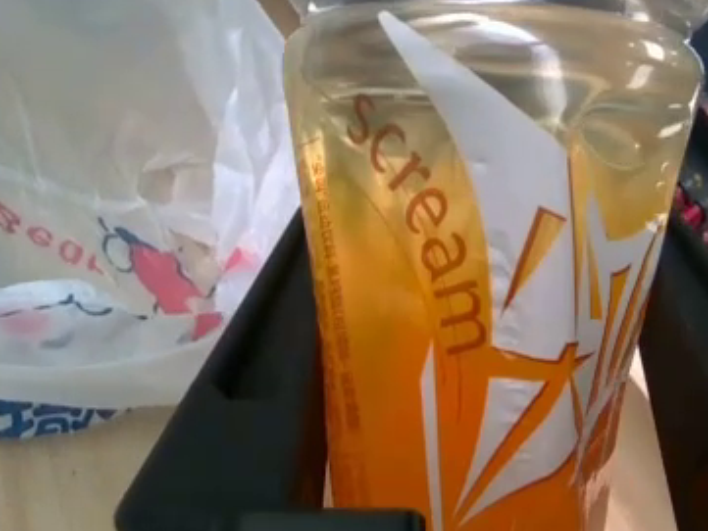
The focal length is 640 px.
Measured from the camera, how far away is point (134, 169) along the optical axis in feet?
1.285

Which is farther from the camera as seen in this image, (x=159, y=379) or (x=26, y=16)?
(x=26, y=16)

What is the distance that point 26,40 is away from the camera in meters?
0.354

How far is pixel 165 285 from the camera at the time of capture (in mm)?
341

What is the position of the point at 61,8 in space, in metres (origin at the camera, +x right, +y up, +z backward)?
(-0.151, 0.135, -0.351)

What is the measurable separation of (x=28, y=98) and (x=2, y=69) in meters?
0.019

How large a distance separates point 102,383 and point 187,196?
0.196 metres

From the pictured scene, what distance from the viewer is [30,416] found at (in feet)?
0.703

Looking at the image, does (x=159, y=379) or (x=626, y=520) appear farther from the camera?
(x=626, y=520)

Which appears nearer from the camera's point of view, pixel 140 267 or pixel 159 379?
pixel 159 379

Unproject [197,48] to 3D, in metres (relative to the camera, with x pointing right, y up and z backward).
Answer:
(-0.085, 0.121, -0.363)

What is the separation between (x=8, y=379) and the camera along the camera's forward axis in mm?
194

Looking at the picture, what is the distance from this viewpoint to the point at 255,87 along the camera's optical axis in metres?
0.371

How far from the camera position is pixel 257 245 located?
1.161 ft

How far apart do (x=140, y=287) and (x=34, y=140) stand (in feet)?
0.306

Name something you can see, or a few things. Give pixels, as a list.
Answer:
- bottle (481, 273)

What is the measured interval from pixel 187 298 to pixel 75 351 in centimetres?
14.4

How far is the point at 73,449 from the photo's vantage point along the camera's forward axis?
0.236 metres
